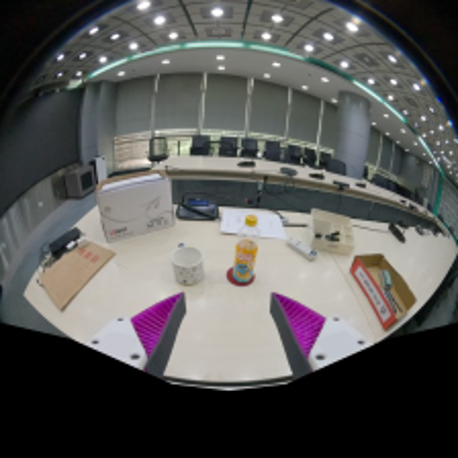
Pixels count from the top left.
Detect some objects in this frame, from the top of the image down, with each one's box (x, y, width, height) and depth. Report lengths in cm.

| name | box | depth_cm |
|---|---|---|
| black office chair | [190, 135, 21, 20] | 442.9 |
| black office chair | [241, 137, 19, 20] | 490.6 |
| black office chair | [219, 137, 18, 20] | 456.4 |
| black office chair | [147, 137, 23, 27] | 455.3 |
| black office chair | [264, 141, 18, 21] | 490.1 |
| black office chair | [284, 145, 19, 21] | 509.8 |
| black office chair | [319, 151, 12, 17] | 563.1 |
| black office chair | [325, 157, 21, 19] | 303.6 |
| white cardboard box | [96, 172, 78, 69] | 62.5 |
| white paper sheet | [221, 209, 65, 30] | 83.9 |
| orange juice bottle | [233, 215, 27, 67] | 46.6 |
| white remote control | [286, 237, 31, 25] | 64.8 |
| white mug | [172, 247, 32, 39] | 47.2 |

